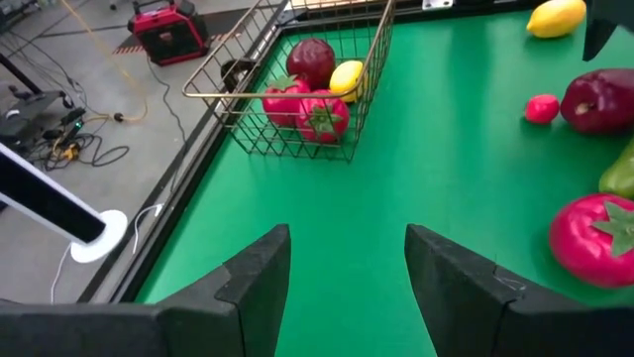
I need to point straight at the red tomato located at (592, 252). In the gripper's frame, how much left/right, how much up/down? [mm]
Right by 188 mm, down by 72 mm
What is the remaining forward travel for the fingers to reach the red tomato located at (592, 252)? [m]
0.103 m
